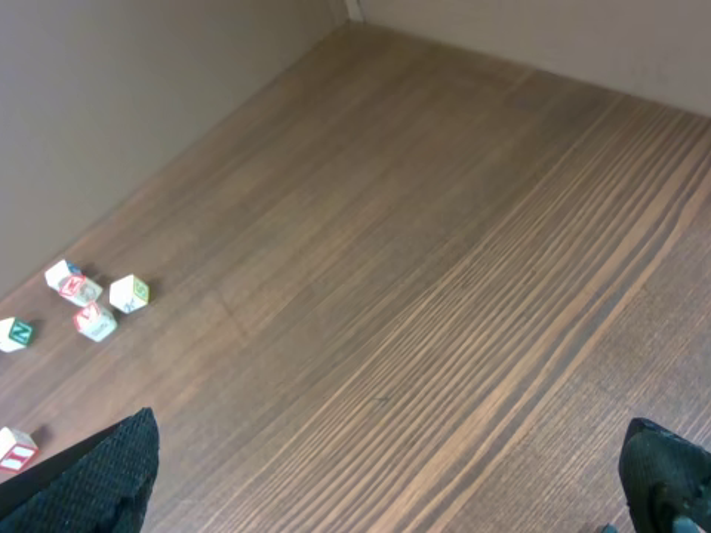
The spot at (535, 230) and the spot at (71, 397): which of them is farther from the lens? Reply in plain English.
I'd go with the spot at (71, 397).
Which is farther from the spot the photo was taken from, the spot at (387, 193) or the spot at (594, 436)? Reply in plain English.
I'd go with the spot at (387, 193).
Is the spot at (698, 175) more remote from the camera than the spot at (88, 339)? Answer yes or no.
no
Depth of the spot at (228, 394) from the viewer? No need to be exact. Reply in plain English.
Depth: 485 millimetres.
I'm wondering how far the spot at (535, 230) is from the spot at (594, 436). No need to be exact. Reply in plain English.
Looks like 202 millimetres.
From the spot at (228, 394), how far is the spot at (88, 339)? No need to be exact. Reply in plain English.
It comes to 235 millimetres.
